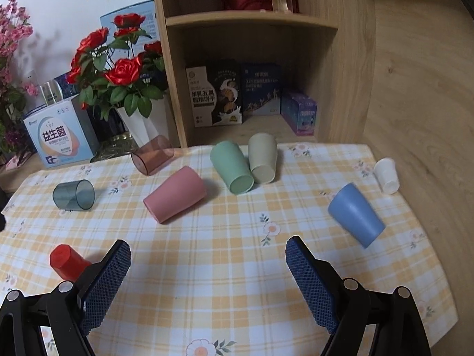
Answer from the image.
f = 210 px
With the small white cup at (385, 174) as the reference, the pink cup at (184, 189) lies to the left in the picture.
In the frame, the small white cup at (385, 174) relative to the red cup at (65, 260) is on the right.
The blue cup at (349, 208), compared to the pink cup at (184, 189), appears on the right side in the image.
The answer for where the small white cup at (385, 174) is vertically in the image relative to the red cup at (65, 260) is up.
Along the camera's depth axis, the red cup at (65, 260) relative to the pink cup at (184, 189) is closer.
